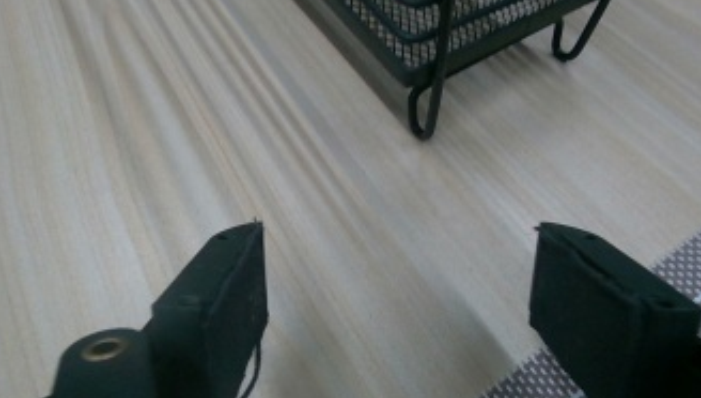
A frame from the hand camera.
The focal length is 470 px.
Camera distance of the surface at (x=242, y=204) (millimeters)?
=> It's roughly 140 millimeters from the lens.
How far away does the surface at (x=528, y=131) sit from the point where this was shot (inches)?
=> That's 5.9 inches.
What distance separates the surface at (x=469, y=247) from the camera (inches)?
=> I'd estimate 5.1 inches.
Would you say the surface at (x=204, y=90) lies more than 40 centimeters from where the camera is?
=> nope
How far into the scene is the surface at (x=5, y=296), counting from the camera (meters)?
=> The surface at (x=5, y=296) sits about 0.128 meters away.
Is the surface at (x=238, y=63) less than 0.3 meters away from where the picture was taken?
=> yep
